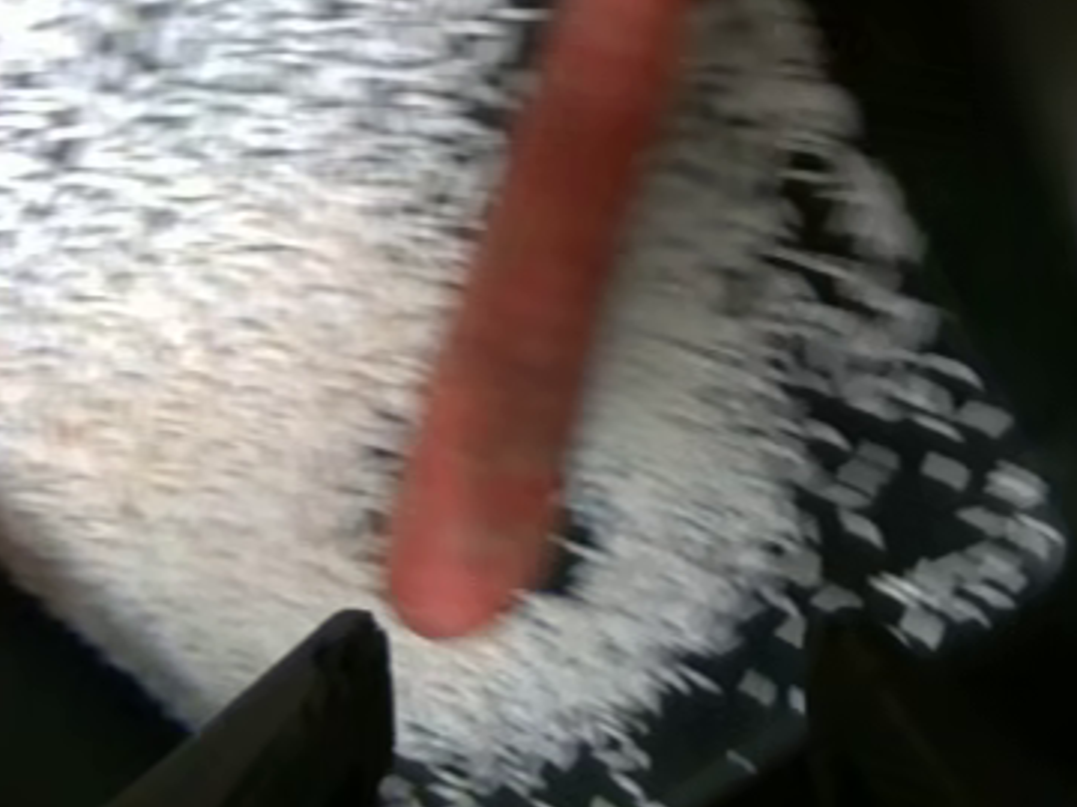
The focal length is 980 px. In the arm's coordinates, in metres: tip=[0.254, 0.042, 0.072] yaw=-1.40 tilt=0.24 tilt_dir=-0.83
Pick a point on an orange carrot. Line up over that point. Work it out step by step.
Orange carrot: pixel (480, 497)
Going straight down, the gripper lands at: (509, 422)
Error right in the image ≈ -0.005 m
Error up in the image ≈ -0.012 m
Image right, in the arm's axes = (cos(yaw), sin(yaw)) = (cos(-1.40), sin(-1.40)) = (0.170, -0.985)
Image up, in the arm's axes = (-sin(yaw), cos(yaw)) = (0.985, 0.170)
Move = error right · image right + error up · image up = -0.005 · (0.170, -0.985) + (-0.012) · (0.985, 0.170) = (-0.013, 0.003) m
Target = tip + move = (0.254, 0.042) + (-0.013, 0.003) = (0.241, 0.045) m
Distance to move = √((-0.013)² + 0.003²) = 0.013 m
Lined up before the move (within 0.02 m)? 0.013 < 0.02, so yes
